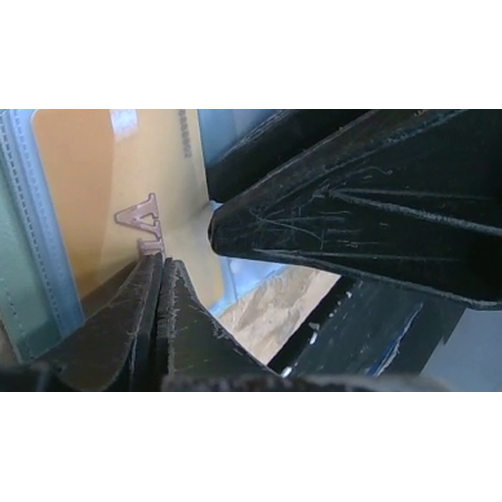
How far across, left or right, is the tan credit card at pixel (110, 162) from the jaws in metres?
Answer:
0.013 m left or so.
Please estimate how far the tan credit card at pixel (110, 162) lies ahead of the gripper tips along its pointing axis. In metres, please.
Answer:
I'd say 0.016 m.
